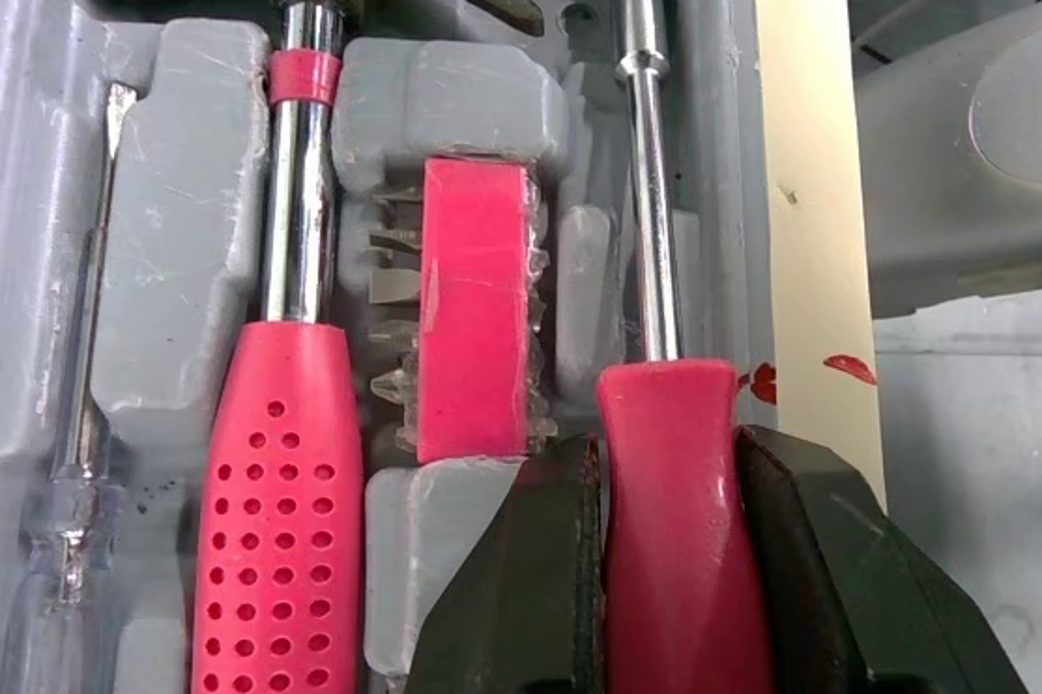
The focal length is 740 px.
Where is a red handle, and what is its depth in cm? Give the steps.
Location: (281, 524)
Opposite edges: (199, 573), (359, 581)
Span in the image = √((359 - 199)² + (581 - 573)²) = 160 px
Real span ≈ 2.1 cm
Distance = focal length · real span / span in the image = 740 · 2.1 / 160 = 9.7 cm
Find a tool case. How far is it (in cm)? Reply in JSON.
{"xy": [438, 79], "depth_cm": 11.5}
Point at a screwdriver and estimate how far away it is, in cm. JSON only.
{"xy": [64, 621], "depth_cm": 10.1}
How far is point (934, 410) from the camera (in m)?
0.848
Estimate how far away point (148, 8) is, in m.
0.119
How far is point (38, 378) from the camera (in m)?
0.103
